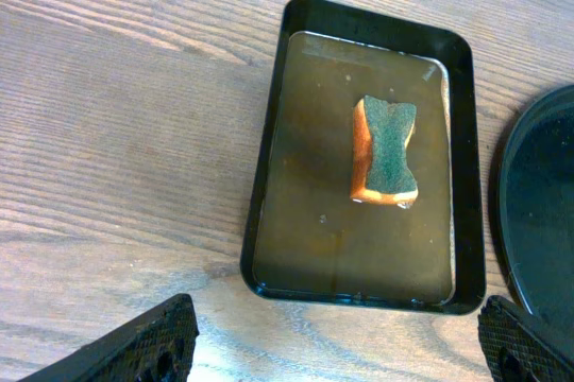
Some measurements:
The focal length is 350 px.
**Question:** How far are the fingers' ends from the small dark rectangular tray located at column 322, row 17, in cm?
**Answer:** It's 31.0 cm.

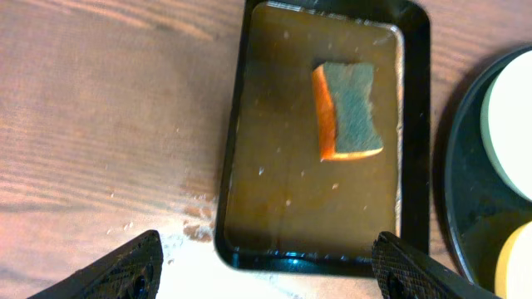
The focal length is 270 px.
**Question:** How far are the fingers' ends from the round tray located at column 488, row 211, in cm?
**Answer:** It's 30.4 cm.

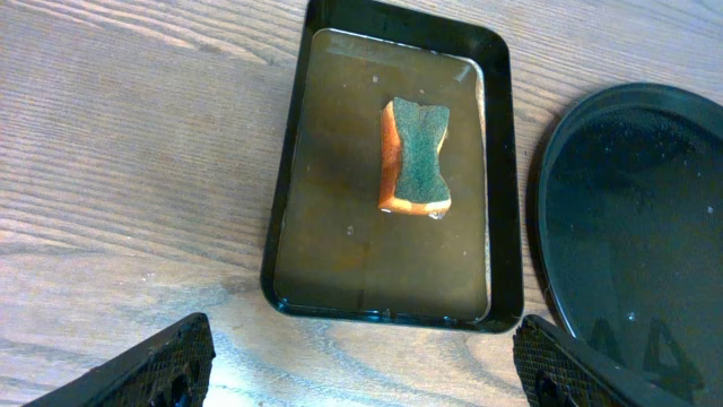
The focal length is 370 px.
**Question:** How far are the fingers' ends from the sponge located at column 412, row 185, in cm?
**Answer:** It's 19.5 cm.

